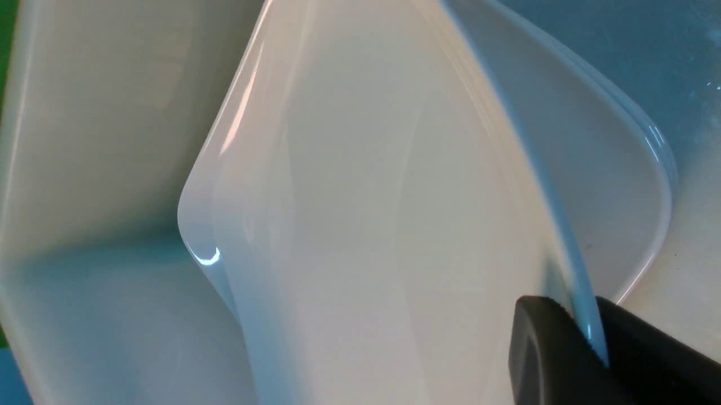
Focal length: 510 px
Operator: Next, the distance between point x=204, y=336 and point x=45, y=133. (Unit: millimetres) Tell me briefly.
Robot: Roughly 155 mm in a straight line.
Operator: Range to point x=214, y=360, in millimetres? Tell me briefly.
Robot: About 324 mm.
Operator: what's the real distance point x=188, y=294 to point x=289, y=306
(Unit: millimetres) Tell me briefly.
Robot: It comes to 110 mm.
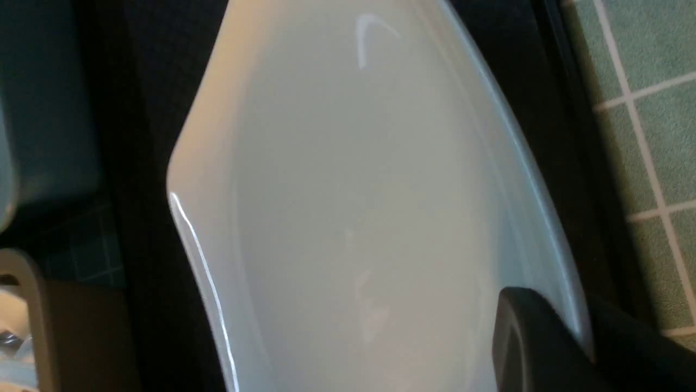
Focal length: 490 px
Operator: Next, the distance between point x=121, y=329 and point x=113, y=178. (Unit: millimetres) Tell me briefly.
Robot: Roughly 110 mm in a straight line.
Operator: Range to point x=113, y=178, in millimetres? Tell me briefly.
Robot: About 364 mm.
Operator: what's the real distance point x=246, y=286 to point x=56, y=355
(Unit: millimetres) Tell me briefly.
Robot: It comes to 118 mm.
